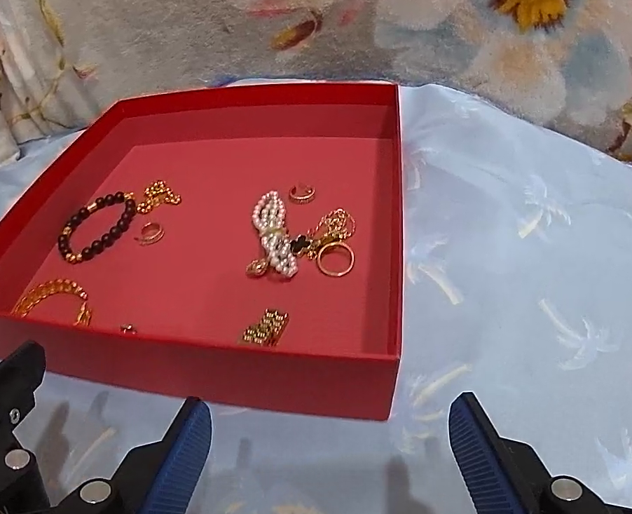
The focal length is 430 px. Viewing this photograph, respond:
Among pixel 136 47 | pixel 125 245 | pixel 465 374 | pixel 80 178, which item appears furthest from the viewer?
pixel 136 47

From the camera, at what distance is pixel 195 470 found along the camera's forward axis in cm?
9.8

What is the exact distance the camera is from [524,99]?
1.041 feet

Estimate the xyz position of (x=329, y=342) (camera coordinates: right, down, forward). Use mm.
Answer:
(6, 41, 203)

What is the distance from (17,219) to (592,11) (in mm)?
434

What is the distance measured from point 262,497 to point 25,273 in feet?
0.715

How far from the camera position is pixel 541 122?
1.071 ft

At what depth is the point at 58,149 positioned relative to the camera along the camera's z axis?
1.330ft

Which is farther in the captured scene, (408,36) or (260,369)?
(408,36)

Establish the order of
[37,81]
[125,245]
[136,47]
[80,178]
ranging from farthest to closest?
[37,81] → [136,47] → [80,178] → [125,245]

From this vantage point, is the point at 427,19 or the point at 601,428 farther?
the point at 427,19

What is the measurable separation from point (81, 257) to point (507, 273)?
10.44 inches

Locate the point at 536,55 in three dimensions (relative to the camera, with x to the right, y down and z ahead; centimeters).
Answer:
(17.2, -16.5, 28.8)

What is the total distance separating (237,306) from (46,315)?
0.404 feet

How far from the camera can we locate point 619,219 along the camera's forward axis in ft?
0.780

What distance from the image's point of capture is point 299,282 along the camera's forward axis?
23.3 cm

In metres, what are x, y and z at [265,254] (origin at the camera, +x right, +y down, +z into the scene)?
(-0.029, -0.001, 0.250)

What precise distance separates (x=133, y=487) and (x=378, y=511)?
10.0cm

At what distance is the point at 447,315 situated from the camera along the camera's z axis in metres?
0.213

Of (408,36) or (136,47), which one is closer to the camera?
(408,36)

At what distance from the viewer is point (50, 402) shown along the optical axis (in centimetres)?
17.8

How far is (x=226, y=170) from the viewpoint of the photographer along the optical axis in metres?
0.322

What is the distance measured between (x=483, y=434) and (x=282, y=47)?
362mm
